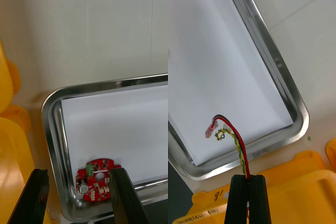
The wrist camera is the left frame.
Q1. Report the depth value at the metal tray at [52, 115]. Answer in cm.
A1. ~19.6 centimeters

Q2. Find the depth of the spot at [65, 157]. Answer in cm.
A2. ~23.5 centimeters

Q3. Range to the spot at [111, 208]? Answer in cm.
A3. ~26.4 centimeters

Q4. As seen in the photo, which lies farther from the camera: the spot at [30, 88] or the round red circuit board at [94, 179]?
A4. the round red circuit board at [94, 179]

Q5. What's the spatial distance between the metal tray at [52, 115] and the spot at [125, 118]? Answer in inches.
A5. ~4.9 inches

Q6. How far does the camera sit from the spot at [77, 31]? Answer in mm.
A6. ~184 millimeters

